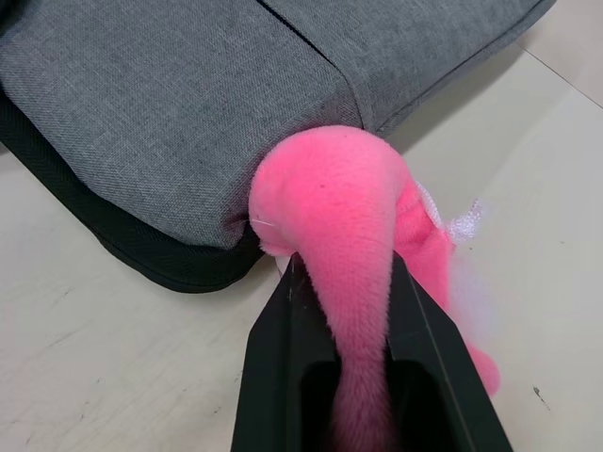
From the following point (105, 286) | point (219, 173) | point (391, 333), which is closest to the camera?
point (391, 333)

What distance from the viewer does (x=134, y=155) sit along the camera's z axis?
0.108m

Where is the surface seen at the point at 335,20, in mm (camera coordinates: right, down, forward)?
(11, -68, 123)

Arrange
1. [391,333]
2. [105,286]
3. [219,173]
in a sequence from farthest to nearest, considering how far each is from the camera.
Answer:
1. [105,286]
2. [219,173]
3. [391,333]

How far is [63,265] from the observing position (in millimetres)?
134

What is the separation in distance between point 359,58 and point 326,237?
79mm

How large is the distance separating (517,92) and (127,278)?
238 millimetres

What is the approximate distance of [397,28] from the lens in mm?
132

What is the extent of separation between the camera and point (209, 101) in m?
0.108

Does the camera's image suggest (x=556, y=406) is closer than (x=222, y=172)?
No

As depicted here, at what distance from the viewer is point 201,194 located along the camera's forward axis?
102 millimetres

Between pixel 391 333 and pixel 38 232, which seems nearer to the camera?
pixel 391 333

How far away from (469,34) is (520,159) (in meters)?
0.081

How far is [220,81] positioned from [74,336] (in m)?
0.099

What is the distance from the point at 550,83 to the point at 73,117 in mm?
267

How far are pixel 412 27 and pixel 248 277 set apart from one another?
0.111 meters

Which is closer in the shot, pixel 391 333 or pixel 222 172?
pixel 391 333

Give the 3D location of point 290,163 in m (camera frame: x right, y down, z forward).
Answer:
(-0.003, -0.013, 0.083)

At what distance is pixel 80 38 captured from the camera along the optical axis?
11.4cm

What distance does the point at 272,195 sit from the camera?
0.085 m

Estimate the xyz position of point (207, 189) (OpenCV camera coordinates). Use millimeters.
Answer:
(-26, -9, 102)

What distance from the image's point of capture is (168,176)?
0.104m

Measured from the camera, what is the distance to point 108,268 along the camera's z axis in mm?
135
